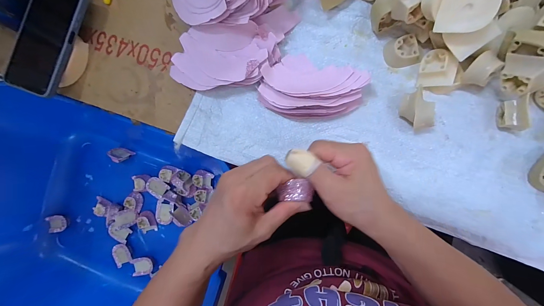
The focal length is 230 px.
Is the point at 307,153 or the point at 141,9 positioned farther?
the point at 141,9

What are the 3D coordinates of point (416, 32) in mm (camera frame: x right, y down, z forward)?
(191, -159, 304)

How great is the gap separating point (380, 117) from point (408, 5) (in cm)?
13.3

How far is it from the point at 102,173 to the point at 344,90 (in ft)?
2.146

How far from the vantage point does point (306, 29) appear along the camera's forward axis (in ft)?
1.093

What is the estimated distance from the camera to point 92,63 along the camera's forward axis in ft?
1.189

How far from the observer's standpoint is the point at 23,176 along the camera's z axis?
69.9cm

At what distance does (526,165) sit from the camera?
306 millimetres

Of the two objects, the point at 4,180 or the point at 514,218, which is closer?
the point at 514,218

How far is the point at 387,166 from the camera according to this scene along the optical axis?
0.325m

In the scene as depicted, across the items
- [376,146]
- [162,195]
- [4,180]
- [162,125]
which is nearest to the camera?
[376,146]

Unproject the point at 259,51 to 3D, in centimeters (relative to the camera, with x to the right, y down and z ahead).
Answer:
(-1.7, -13.9, 31.6)

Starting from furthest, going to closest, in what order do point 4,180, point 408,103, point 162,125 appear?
point 4,180, point 162,125, point 408,103

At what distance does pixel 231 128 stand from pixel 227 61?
95mm

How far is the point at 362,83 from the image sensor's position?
0.296 m

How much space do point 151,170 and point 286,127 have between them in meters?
0.431

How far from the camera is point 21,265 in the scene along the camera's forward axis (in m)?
0.570

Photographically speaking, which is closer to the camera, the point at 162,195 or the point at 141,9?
the point at 141,9

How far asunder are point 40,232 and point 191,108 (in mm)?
617

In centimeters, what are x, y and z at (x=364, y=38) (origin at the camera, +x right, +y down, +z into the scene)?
(13.1, -16.2, 32.7)

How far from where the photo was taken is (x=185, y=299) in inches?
9.06

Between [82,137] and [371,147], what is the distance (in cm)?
69.1

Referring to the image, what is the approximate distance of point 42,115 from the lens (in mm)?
701
